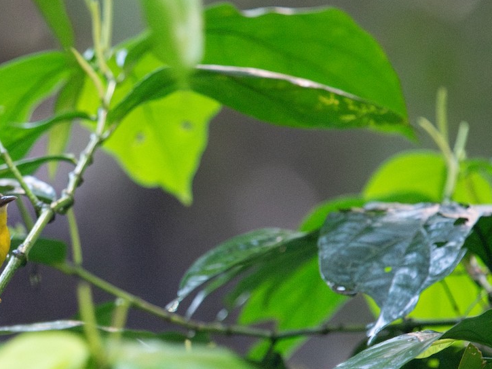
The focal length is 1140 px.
the large green leaf @ <271, 99> to the green leaf @ <305, 50> straight line	3 inches.
the green leaf @ <305, 50> depth (from camera)	27 inches.
3D dist the plant stem @ <232, 328> to the leaf with holes @ <165, 142>	7 inches.
viewer distance to the plant stem @ <232, 328>	25 inches.
lens-to-leaf with holes @ <165, 142> distance	31 inches.
